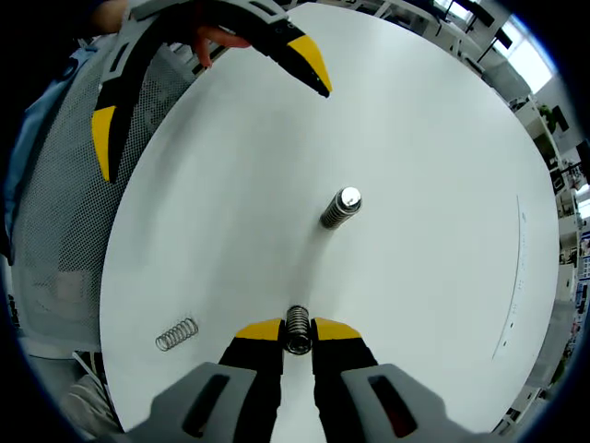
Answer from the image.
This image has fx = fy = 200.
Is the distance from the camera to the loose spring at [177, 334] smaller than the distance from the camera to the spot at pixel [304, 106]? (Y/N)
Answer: Y.
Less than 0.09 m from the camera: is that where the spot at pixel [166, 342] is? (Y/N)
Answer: N.
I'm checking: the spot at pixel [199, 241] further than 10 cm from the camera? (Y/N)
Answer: Y.
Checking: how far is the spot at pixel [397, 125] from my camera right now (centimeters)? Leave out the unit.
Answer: 18.1
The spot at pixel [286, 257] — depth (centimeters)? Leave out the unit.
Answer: 15.4
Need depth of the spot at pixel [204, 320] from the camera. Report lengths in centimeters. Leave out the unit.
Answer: 14.2
